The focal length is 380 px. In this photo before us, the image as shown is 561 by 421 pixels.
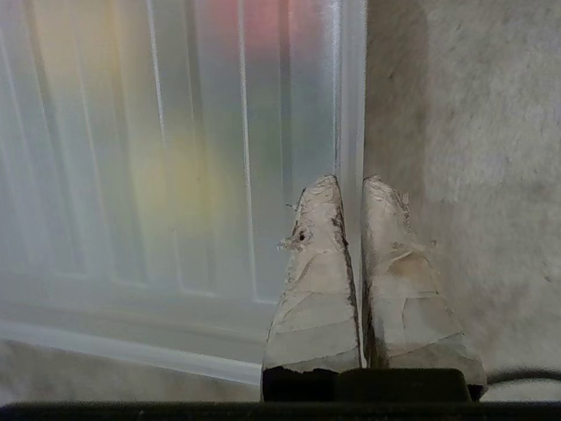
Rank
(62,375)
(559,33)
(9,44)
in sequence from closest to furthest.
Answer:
(559,33) → (9,44) → (62,375)

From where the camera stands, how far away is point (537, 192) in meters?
0.20

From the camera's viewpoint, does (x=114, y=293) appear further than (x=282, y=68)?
Yes

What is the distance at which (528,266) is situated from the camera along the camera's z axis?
221 mm

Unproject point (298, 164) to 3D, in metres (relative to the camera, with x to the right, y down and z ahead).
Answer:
(0.010, -0.025, 0.208)

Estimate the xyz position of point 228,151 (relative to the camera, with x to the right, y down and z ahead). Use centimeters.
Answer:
(-2.9, -3.4, 21.9)

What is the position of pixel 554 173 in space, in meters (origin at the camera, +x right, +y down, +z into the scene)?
(0.155, -0.021, 0.198)

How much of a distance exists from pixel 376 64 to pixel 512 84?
73 millimetres

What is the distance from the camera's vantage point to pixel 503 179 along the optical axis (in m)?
0.21

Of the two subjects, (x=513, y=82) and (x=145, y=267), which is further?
(x=145, y=267)

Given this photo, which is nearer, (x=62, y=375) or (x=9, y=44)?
(x=9, y=44)

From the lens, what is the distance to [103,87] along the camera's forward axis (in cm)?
22.7

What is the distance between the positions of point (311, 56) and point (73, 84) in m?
0.14

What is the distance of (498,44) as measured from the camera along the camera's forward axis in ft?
0.60

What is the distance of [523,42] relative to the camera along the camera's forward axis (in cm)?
18.0

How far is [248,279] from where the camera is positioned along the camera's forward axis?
0.24 meters

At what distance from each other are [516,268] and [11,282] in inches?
14.21

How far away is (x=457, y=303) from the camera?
24.3 cm

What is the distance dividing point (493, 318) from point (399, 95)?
161mm

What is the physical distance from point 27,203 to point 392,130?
24.7 centimetres

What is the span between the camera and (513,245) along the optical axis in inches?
8.60

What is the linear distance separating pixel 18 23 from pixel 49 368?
29.2 cm

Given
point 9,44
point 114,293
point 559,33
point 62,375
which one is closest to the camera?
point 559,33
